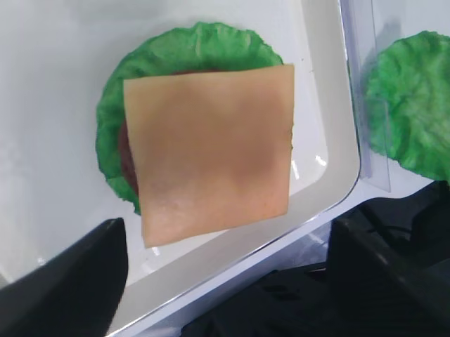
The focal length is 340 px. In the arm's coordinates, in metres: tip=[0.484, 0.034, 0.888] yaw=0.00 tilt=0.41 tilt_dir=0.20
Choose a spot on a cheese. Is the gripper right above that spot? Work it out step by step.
Cheese: pixel (209, 133)
Where the gripper would land: (180, 177)
Gap right in the picture ~ 0.015 m
Gap up in the picture ~ 0.022 m
Picture right, in the arm's axes = (cos(yaw), sin(yaw)) = (cos(0.00), sin(0.00)) = (1.000, 0.000)
Picture up, in the arm's axes = (-sin(yaw), cos(yaw)) = (0.000, 1.000)
Move = gap right * picture right + gap up * picture up = 0.015 * (1.000, 0.000) + 0.022 * (0.000, 1.000) = (0.015, 0.022) m
Goal = tip + move = (0.484, 0.034) + (0.015, 0.022) = (0.499, 0.056) m
Length of the move = sqrt(0.015**2 + 0.022**2) = 0.027 m
Lined up (within 0.02 m)? 0.027 >= 0.02, so no
